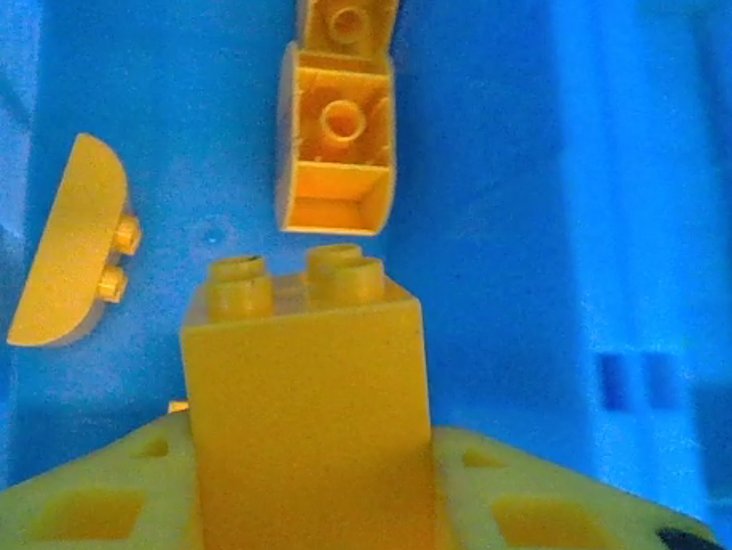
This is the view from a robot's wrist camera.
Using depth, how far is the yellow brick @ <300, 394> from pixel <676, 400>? 8.3 centimetres
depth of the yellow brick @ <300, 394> 8.4 centimetres
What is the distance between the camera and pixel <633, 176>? 13.2 centimetres
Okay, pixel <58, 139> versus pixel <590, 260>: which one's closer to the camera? pixel <590, 260>
